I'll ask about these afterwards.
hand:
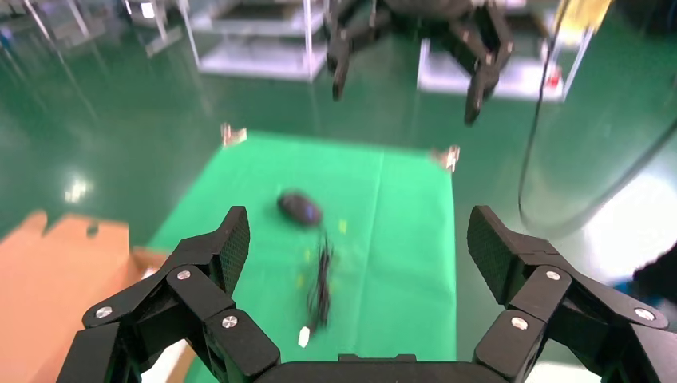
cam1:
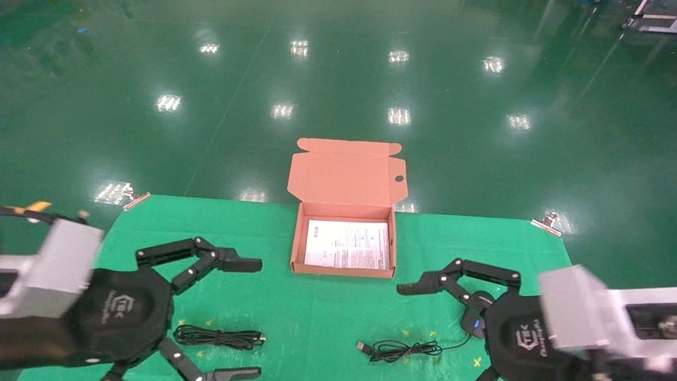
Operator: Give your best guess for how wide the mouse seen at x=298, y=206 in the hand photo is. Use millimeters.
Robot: 56 millimeters.
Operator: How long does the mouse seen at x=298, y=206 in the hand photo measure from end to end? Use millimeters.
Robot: 96 millimeters.
